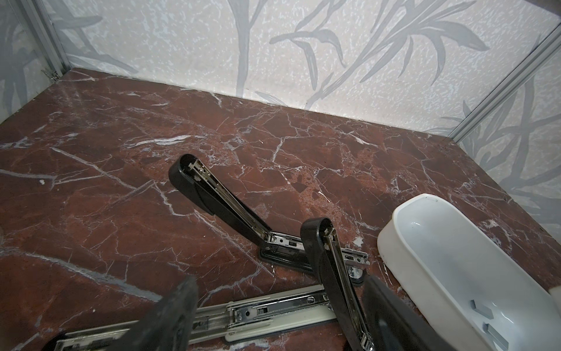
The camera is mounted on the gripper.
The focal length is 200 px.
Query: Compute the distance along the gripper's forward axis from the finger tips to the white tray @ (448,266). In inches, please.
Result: 6.7 in
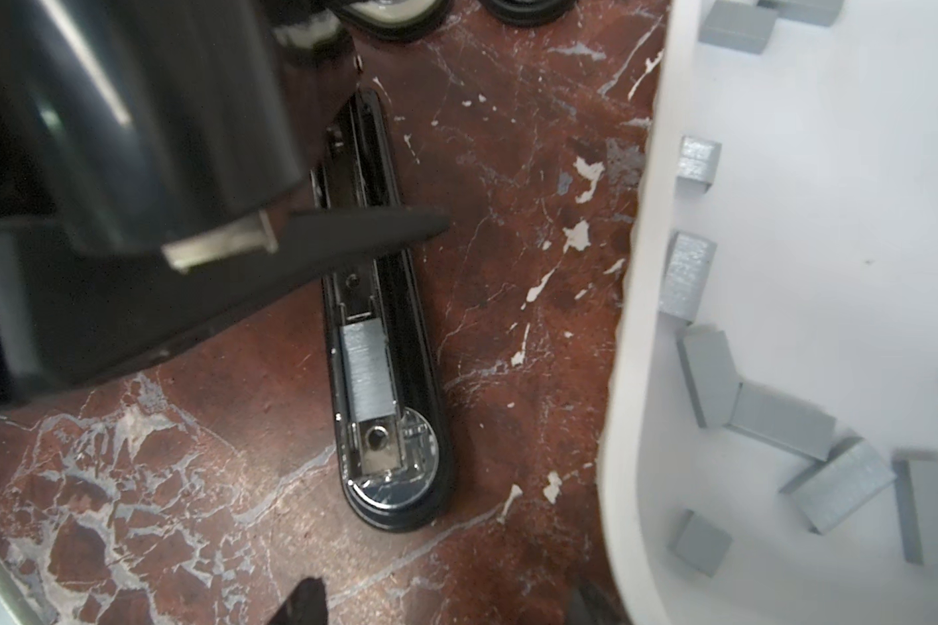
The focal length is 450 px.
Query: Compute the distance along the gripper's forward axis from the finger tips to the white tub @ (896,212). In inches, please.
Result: 3.3 in
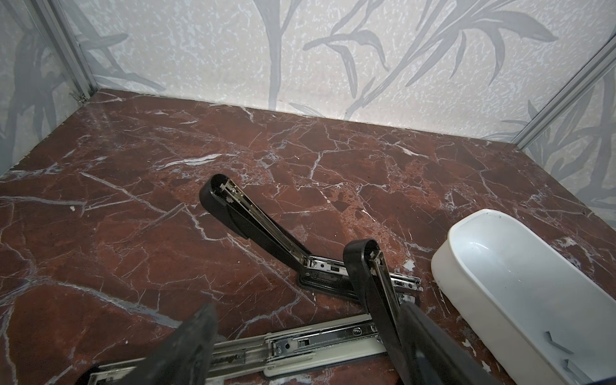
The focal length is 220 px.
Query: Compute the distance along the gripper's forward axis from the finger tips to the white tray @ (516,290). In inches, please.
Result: 6.3 in
